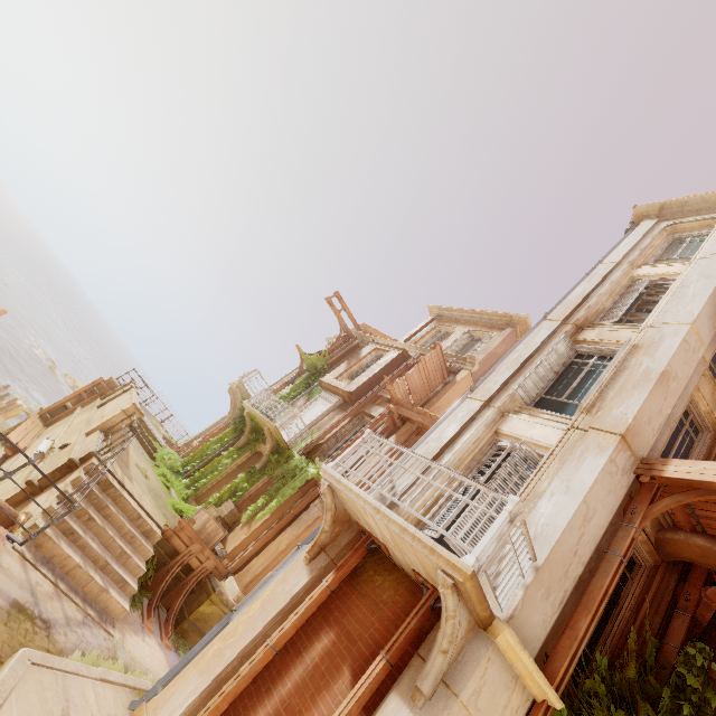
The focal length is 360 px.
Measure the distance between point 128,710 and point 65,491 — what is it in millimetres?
4209

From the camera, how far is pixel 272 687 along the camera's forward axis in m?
5.21

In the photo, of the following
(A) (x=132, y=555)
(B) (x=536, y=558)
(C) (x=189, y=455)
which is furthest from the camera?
(C) (x=189, y=455)

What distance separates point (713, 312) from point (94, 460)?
15203 millimetres

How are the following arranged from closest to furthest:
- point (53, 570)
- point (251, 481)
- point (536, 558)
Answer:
point (536, 558) → point (53, 570) → point (251, 481)

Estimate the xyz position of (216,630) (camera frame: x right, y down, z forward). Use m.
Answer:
(-2.47, 4.75, 6.25)

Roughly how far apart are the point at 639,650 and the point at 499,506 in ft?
9.64

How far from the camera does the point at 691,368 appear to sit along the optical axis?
24.8 ft

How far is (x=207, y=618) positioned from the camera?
32.7 feet

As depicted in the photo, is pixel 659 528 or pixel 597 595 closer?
pixel 597 595

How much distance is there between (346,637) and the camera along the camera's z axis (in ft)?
17.7

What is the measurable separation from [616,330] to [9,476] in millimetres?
13189

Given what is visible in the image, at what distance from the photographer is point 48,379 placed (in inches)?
1849

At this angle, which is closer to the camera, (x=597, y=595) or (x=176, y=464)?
(x=597, y=595)

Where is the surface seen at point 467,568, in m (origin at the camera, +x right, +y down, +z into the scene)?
(1.23, 2.37, 4.03)

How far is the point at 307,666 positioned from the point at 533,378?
23.8 ft

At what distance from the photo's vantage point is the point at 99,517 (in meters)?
8.11

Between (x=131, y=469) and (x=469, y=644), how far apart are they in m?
11.0

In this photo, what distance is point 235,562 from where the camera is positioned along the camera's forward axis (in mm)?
11648

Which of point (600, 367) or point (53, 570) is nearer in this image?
point (53, 570)

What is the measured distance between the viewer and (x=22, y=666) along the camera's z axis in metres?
4.44

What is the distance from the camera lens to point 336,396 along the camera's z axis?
18031mm

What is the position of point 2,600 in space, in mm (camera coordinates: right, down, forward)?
(-5120, 3491, 5160)
